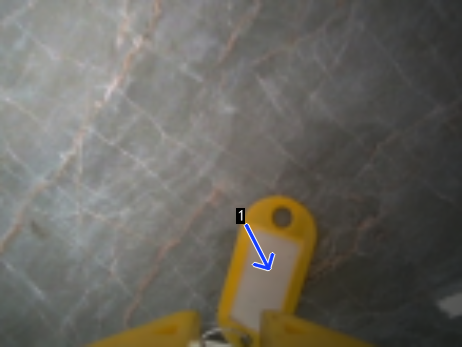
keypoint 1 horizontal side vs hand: right
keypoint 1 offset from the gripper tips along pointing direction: 0.017 metres
